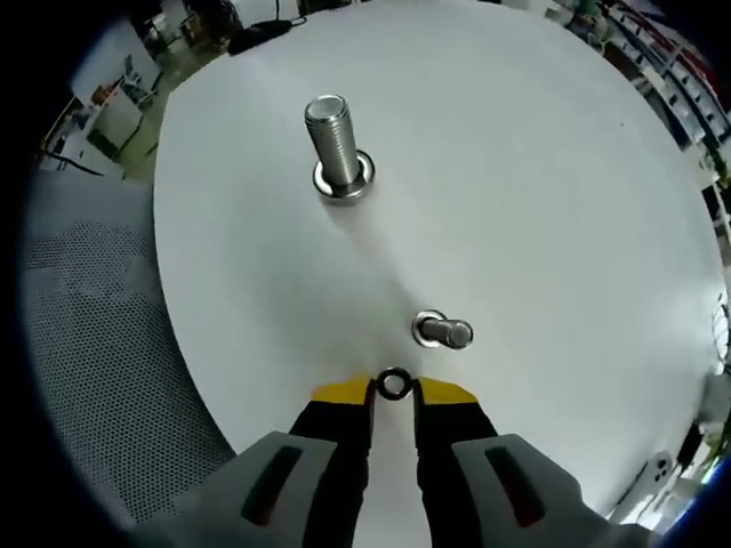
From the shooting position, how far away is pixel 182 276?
0.135 m

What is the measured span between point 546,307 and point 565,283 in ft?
0.085

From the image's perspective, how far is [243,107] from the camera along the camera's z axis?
0.169 metres

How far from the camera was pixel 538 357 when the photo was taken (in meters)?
0.124

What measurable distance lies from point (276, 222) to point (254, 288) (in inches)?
1.75

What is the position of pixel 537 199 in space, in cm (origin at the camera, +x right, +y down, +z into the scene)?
(11.2, -5.4, 14.5)

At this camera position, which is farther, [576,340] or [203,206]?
[203,206]

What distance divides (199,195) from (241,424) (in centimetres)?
17.7

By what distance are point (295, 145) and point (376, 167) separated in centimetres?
6.7

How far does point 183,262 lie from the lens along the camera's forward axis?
0.452 feet

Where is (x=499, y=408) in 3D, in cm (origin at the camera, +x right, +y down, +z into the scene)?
(7.1, 8.2, 11.9)

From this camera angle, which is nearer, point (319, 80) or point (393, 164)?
point (393, 164)

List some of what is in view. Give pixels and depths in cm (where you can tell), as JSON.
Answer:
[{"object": "washer", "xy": [394, 384], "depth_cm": 12.3}, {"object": "large threaded stud", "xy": [331, 143], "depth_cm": 9.6}, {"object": "smaller bolt", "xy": [443, 332]}]

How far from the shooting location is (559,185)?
0.487ft

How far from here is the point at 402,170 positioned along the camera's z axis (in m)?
0.148

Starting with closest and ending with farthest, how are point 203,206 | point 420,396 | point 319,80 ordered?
point 420,396
point 203,206
point 319,80

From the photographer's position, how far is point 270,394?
0.121 m

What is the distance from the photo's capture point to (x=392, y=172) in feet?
0.485
